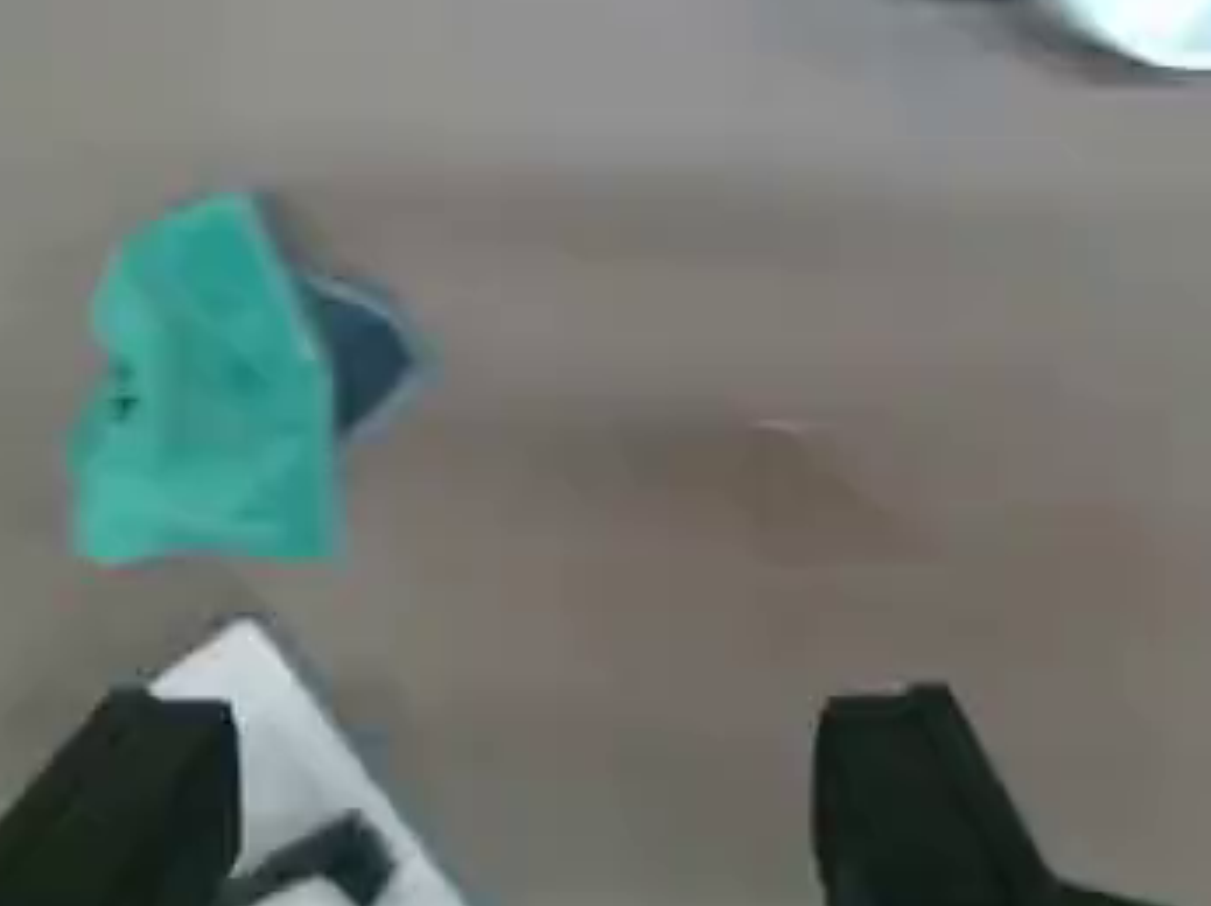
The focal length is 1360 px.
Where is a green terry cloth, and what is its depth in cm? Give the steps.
Location: (204, 449)
Edges: (201, 201), (207, 547)
Apparent size = sqrt((207 - 201)^2 + (547 - 201)^2) = 346 px
Real size: about 13.6 cm
Distance = focal length * real size / apparent size = 1360 * 13.6 / 346 = 53.5 cm
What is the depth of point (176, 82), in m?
0.505
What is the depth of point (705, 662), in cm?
54.8
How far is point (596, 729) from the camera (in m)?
0.557
